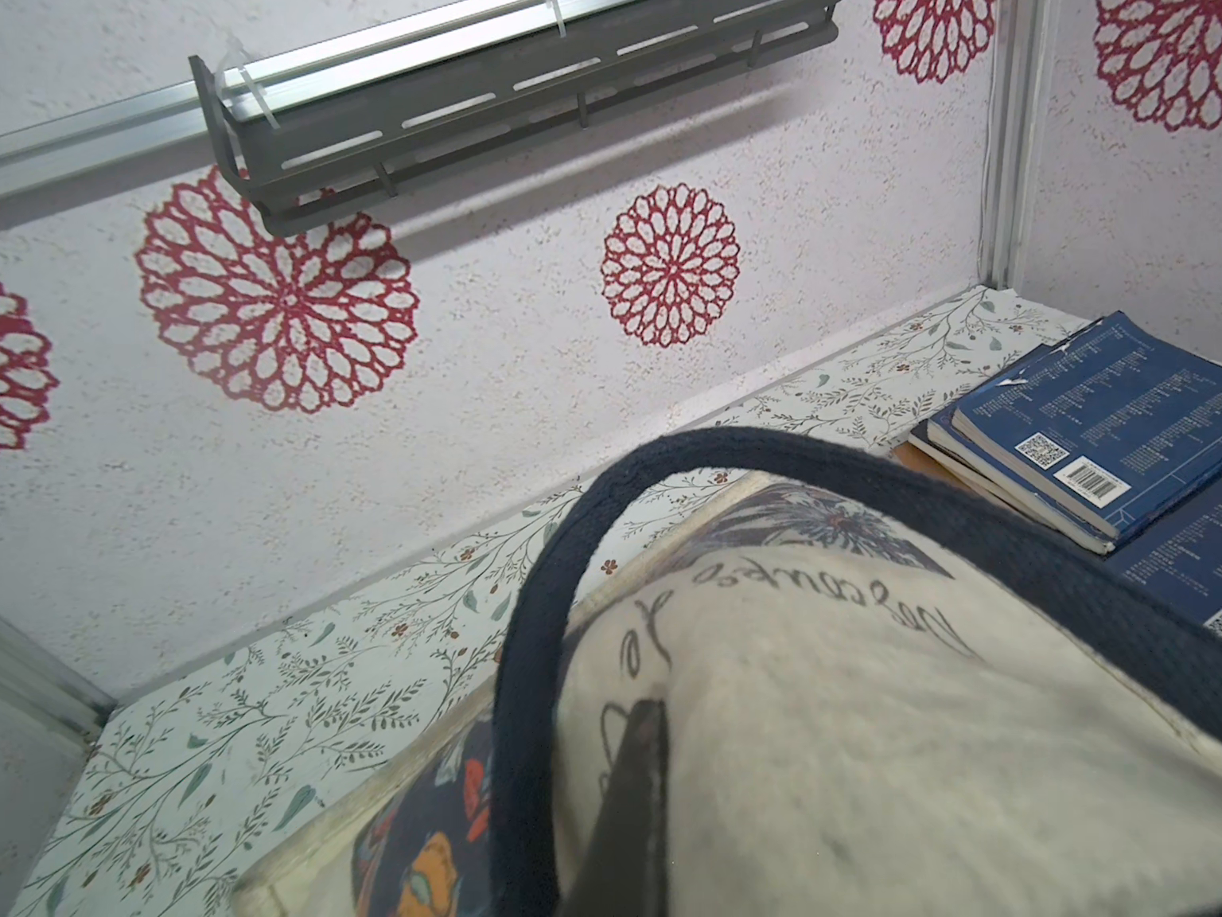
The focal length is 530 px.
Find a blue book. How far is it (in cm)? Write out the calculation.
Location: (1117, 421)
Edge pixels: (1070, 337), (1184, 497)
Apparent size = sqrt((1184 - 1070)^2 + (497 - 337)^2) = 196 px
Real size ≈ 15.1 cm
Distance from the camera = focal length * real size / apparent size = 530 * 15.1 / 196 = 40.8 cm
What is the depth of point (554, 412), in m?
0.619
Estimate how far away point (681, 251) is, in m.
0.590
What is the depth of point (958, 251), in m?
0.734
